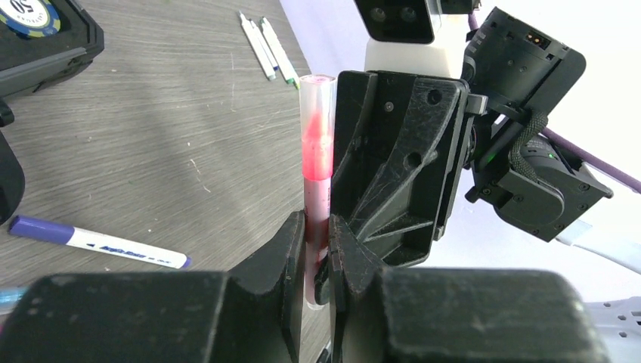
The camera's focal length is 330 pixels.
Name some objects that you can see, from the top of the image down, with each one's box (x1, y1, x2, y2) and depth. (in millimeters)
1. white marker: [238, 11, 276, 80]; 504 mm
2. white marker: [260, 17, 300, 88]; 556 mm
3. purple and white marker: [9, 216, 191, 268]; 209 mm

